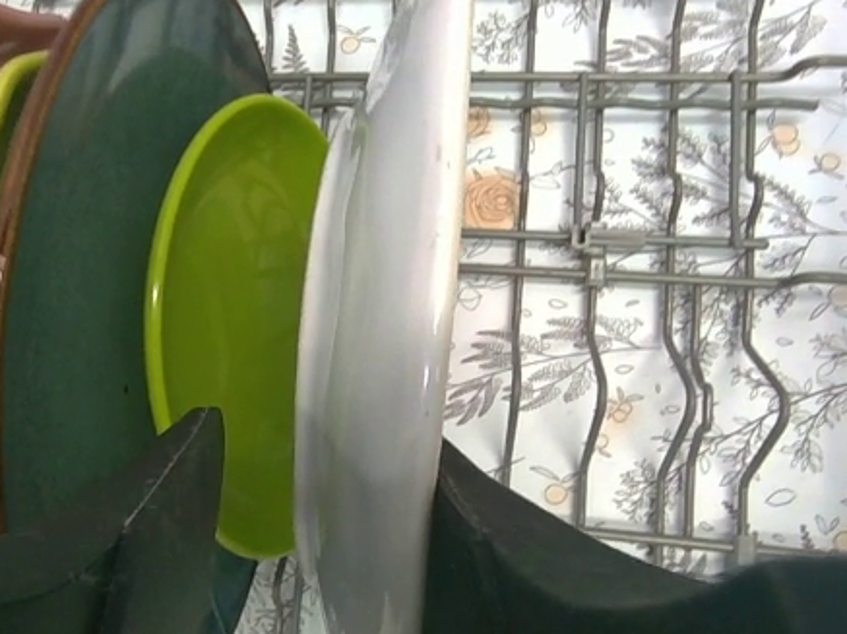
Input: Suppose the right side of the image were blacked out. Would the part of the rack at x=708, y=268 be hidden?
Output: yes
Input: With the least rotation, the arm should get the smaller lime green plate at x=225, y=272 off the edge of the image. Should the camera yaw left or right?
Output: right
